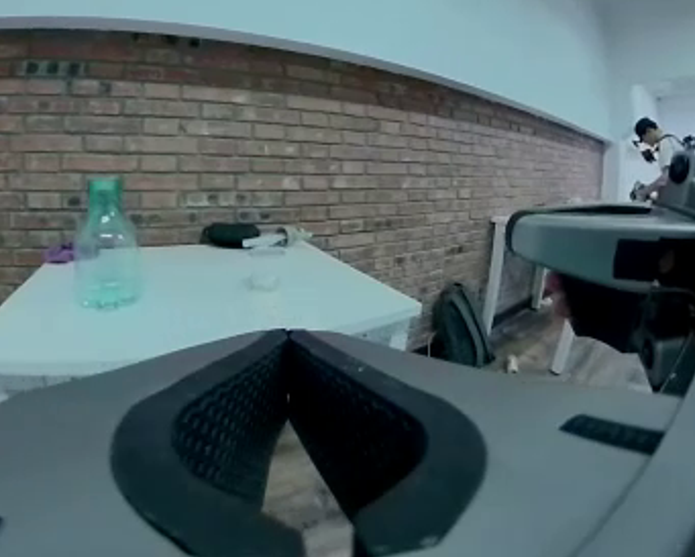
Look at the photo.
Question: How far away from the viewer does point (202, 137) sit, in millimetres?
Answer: 819mm.

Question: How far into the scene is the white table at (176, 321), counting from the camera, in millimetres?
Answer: 496mm.

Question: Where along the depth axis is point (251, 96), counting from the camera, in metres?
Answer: 0.855m.

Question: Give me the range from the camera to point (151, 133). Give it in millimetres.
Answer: 728mm.

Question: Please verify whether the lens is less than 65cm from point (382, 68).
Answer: No.

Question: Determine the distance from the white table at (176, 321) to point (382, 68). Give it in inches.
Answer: 43.8in.

